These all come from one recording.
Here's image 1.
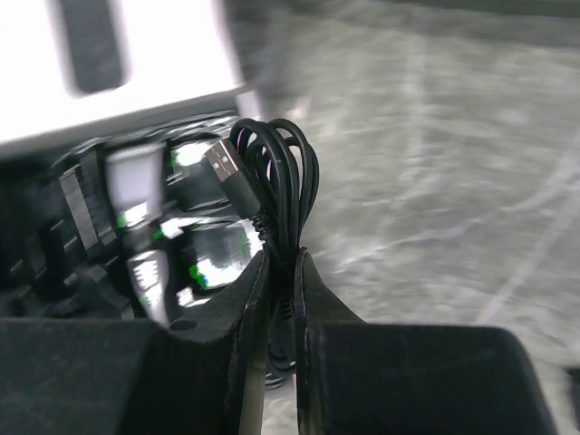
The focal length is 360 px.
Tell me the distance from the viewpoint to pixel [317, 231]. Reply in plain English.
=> Relative to the camera, pixel [317, 231] sits at a depth of 28.8 cm.
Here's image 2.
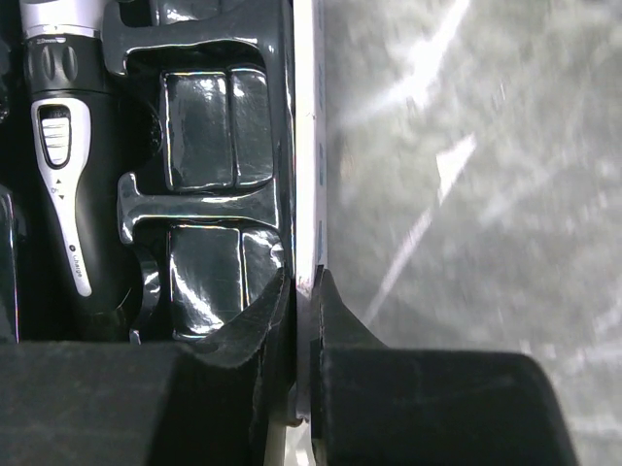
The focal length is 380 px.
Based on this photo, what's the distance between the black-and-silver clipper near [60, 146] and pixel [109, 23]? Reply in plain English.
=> Pixel [109, 23] lies at a distance from the black-and-silver clipper near [60, 146] of about 4.7 cm.
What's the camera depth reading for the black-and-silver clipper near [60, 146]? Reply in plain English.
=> The black-and-silver clipper near [60, 146] appears at a camera distance of 13.6 cm.
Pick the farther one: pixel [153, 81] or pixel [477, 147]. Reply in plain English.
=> Of the two, pixel [153, 81] and pixel [477, 147], the farther is pixel [477, 147].
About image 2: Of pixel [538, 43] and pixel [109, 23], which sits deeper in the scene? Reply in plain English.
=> Of the two, pixel [538, 43] and pixel [109, 23], the farther is pixel [538, 43].
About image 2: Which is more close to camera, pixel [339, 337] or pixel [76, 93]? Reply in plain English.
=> Between pixel [339, 337] and pixel [76, 93], the one more in the foreground is pixel [339, 337].
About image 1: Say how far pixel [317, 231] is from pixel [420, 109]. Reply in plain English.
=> As the crow flies, pixel [317, 231] to pixel [420, 109] is 12.3 cm.
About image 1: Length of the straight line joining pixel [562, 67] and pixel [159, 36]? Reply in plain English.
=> The direct distance between pixel [562, 67] and pixel [159, 36] works out to 28.2 cm.
